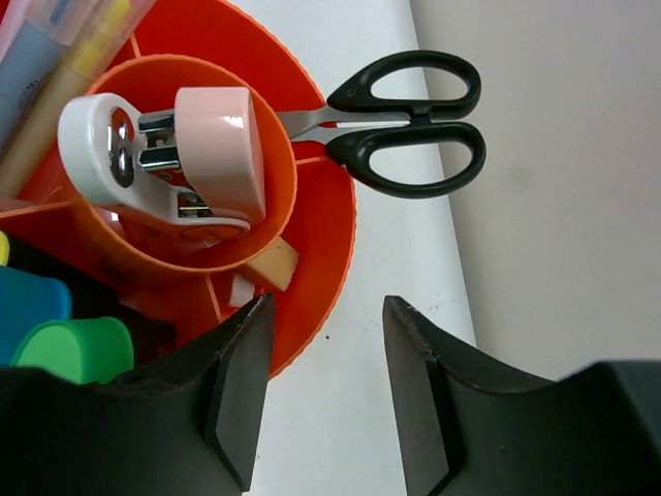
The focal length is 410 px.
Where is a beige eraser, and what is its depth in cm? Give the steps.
Location: (272, 269)
Opposite edges: (258, 283), (293, 248)
Apparent size = √((293 - 258)² + (283 - 248)²) = 49 px
Actual size ≈ 2.2 cm
Depth = focal length × actual size / apparent size = 410 × 2.2 / 49 = 18.4 cm
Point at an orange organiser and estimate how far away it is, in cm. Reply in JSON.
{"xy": [196, 41], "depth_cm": 15.9}
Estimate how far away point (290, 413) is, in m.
0.247
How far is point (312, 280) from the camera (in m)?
0.174
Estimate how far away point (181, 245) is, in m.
0.133
